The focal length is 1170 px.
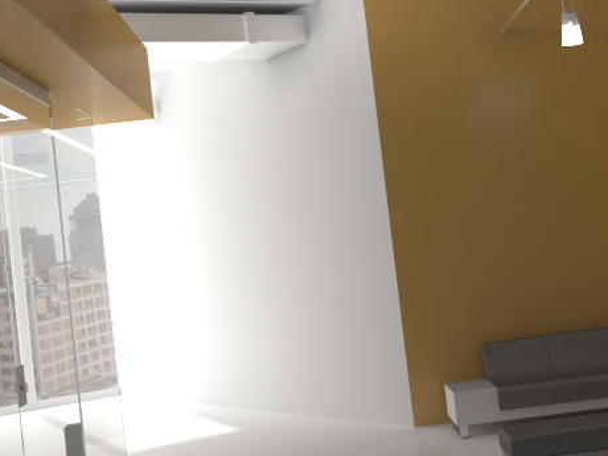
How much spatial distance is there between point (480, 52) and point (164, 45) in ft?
10.6

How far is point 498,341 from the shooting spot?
11.3 m

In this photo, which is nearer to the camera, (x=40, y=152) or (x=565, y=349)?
(x=40, y=152)

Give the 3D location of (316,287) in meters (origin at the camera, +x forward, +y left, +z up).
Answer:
(13.01, -0.14, -0.65)

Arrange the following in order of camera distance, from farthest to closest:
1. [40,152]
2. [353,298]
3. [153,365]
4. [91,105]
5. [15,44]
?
1. [153,365]
2. [353,298]
3. [91,105]
4. [40,152]
5. [15,44]

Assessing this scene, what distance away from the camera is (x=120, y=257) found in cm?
1813

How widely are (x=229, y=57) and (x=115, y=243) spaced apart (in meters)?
5.92

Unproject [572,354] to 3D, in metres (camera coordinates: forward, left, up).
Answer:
(11.14, -2.57, -1.21)

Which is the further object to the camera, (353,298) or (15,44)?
(353,298)

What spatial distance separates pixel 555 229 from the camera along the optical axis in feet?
38.1

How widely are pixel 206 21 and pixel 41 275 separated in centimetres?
462

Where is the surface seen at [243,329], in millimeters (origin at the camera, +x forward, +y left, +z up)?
(14670, 739, -1256)

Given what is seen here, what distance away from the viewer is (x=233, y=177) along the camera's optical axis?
574 inches

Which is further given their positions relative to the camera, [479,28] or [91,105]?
[479,28]

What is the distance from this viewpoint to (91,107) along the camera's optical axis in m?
10.2

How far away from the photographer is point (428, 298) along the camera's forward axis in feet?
38.1

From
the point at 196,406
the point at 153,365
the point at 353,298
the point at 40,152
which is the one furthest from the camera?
the point at 153,365

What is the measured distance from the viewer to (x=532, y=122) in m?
11.6

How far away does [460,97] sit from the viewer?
38.2 feet

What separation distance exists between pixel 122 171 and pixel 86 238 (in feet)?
26.0

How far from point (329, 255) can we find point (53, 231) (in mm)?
4451

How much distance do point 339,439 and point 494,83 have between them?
3832mm

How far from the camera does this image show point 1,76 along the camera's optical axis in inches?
304
